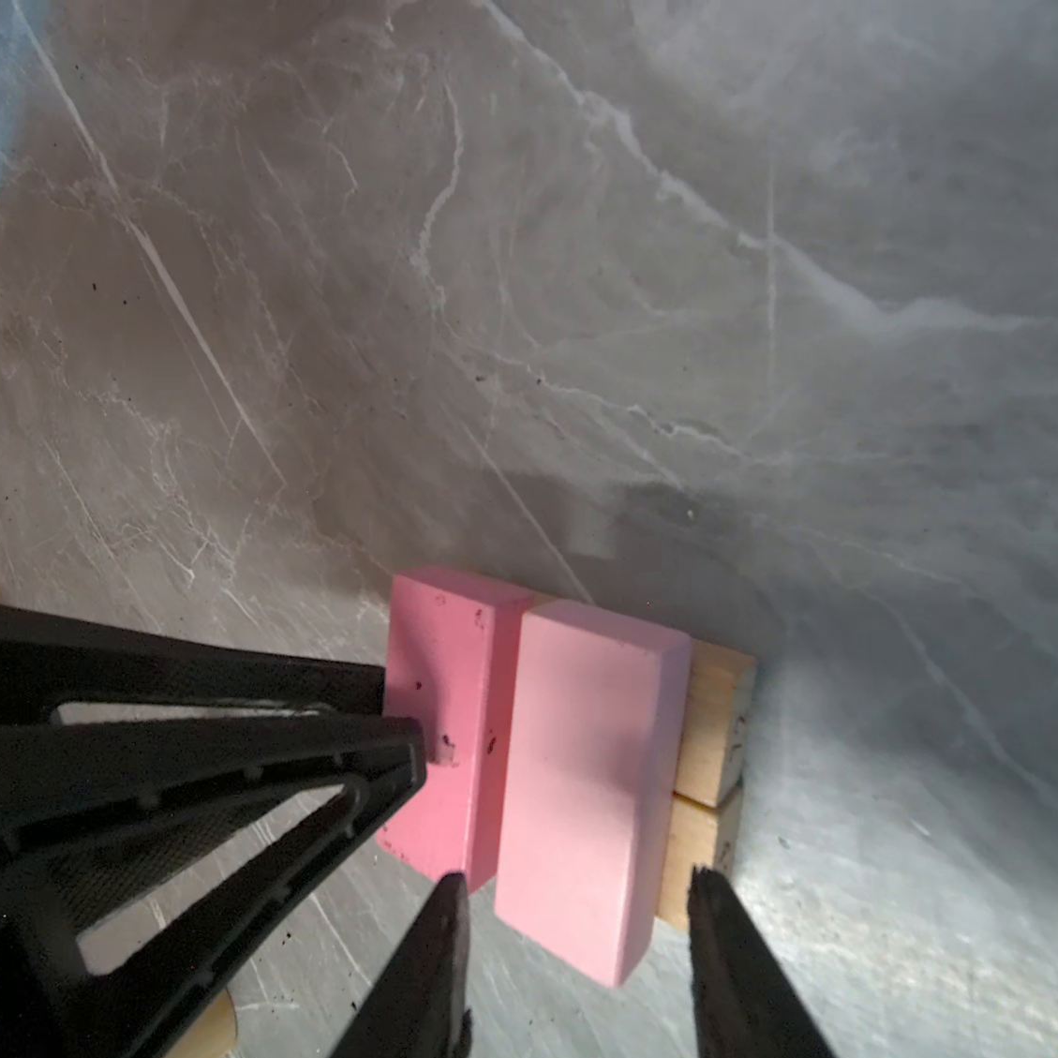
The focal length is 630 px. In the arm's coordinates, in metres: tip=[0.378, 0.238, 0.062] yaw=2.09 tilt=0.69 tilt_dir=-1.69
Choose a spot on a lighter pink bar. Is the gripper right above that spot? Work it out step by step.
Lighter pink bar: at (579, 760)
Going straight down, the gripper lands at: (630, 850)
Offset right in the picture ≈ -0.011 m
Offset up in the picture ≈ 0.013 m
Picture right, in the arm's axes = (cos(yaw), sin(yaw)) = (cos(2.09), sin(2.09)) = (-0.496, 0.868)
Picture up, in the arm's axes = (-sin(yaw), cos(yaw)) = (-0.868, -0.496)
Move = offset right · picture right + offset up · picture up = -0.011 · (-0.496, 0.868) + 0.013 · (-0.868, -0.496) = (-0.006, -0.016) m
Goal = tip + move = (0.378, 0.238) + (-0.006, -0.016) = (0.372, 0.222) m
Length of the move = √((-0.006)² + (-0.016)²) = 0.017 m
Lined up (within 0.02 m)? 0.017 < 0.02, so yes
